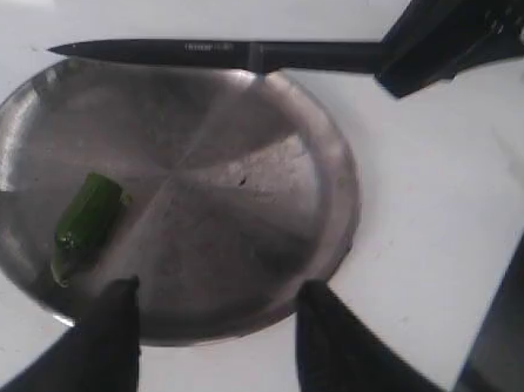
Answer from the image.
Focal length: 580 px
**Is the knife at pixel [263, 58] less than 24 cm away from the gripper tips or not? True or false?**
True.

